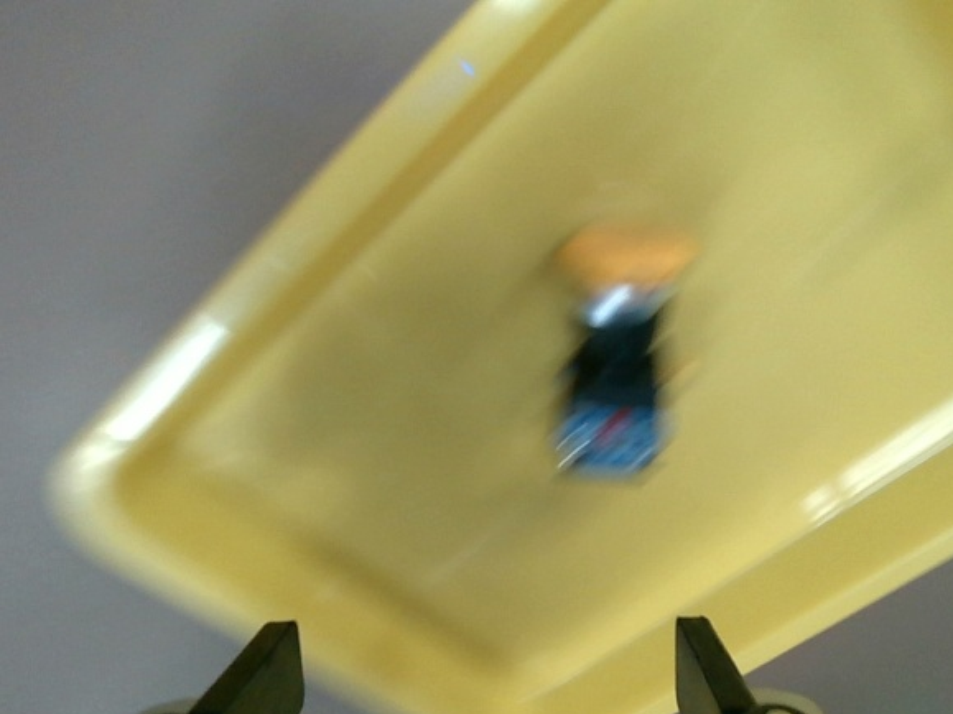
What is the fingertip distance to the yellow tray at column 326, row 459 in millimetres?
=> Around 113 mm to the yellow tray.
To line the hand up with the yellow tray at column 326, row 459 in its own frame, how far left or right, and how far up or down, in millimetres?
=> Go 67 mm to the left and 26 mm up.
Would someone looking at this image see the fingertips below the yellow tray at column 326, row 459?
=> Yes.
